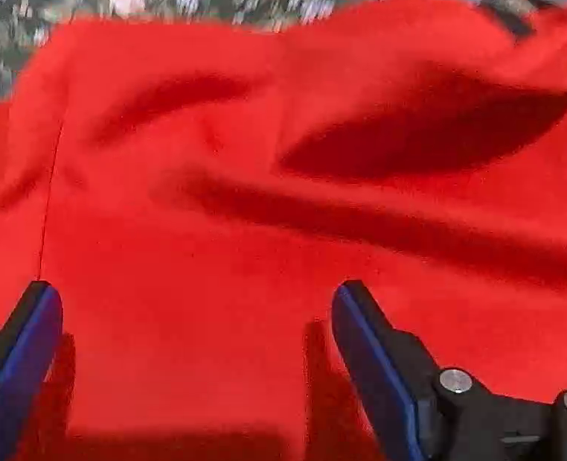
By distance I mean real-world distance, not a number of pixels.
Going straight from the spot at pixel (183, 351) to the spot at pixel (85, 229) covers 6.0 centimetres.
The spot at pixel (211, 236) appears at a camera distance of 16.0 centimetres.
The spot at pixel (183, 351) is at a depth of 13.7 centimetres.
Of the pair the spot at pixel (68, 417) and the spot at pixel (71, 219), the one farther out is the spot at pixel (71, 219).
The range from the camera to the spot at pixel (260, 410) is 13.0 centimetres.
